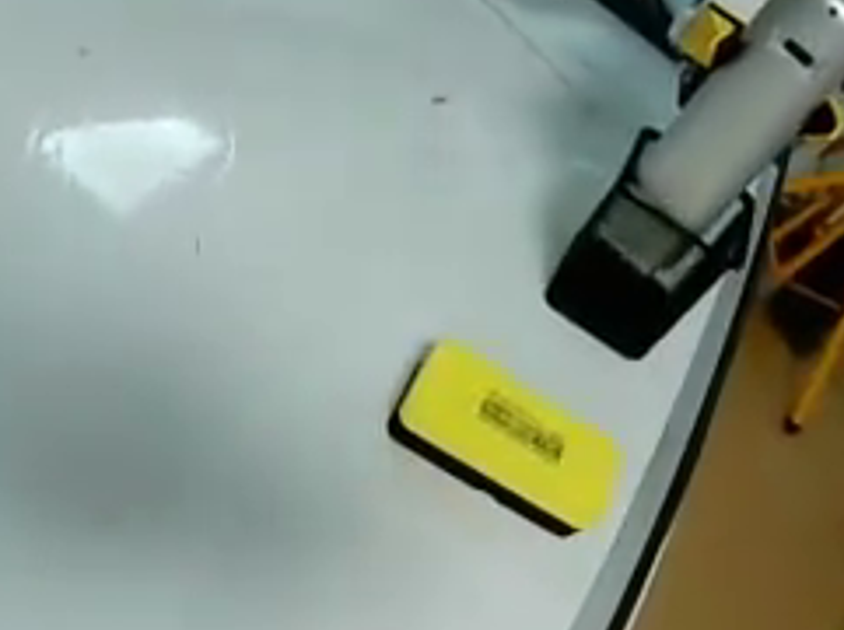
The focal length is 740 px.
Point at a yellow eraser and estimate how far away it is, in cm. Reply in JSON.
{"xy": [467, 418], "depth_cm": 33.4}
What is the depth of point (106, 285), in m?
0.319
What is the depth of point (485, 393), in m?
0.345
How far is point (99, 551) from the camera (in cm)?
26.5
